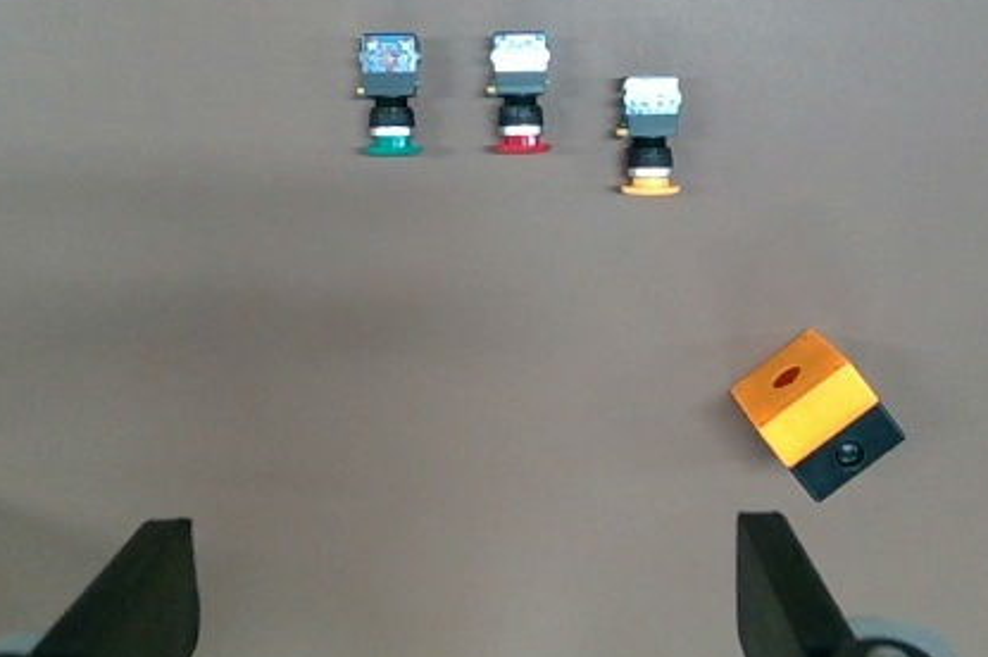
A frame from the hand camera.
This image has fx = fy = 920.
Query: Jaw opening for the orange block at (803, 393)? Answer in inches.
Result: It measures about 2.8 in.
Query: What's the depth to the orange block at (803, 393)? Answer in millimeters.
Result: 575 mm from the camera.
